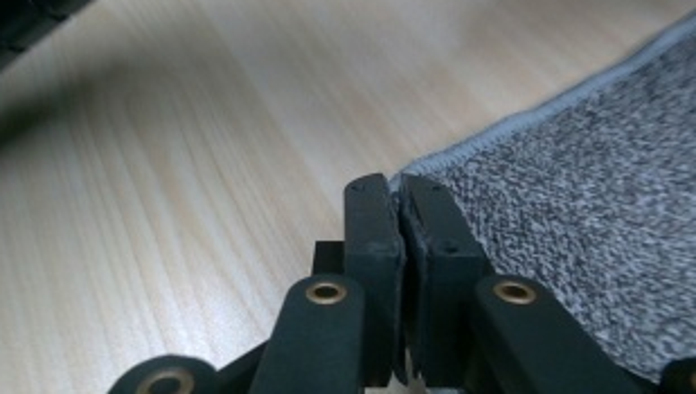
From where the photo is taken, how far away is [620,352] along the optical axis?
0.332 feet

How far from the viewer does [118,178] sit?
0.142 m

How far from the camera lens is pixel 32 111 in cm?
15.5

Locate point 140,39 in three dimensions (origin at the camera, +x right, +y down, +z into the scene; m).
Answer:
(-0.072, -0.055, 0.167)

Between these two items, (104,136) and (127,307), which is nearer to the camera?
(127,307)

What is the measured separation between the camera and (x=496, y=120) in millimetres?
148

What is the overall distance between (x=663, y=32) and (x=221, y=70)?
149 mm

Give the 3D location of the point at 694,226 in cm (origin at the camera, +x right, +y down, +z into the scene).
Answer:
(9.5, 0.8, 13.3)

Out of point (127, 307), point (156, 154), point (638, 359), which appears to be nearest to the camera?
point (638, 359)

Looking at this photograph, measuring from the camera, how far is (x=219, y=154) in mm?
145

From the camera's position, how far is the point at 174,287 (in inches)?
5.03

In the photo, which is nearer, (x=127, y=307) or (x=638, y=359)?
(x=638, y=359)

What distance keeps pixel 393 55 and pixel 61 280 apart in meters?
0.118

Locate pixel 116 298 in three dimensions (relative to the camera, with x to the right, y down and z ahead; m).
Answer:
(-0.060, 0.026, 0.127)

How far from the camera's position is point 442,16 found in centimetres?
16.8

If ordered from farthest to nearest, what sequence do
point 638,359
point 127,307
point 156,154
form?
point 156,154 → point 127,307 → point 638,359

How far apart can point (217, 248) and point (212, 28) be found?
3.22 inches

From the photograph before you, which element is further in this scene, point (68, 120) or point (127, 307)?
point (68, 120)

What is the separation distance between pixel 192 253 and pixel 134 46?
8.1cm

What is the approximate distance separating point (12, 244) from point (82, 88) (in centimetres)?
5.4

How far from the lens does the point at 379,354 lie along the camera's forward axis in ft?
0.265

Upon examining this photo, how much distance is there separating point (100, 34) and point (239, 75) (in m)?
0.055

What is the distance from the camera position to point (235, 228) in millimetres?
134
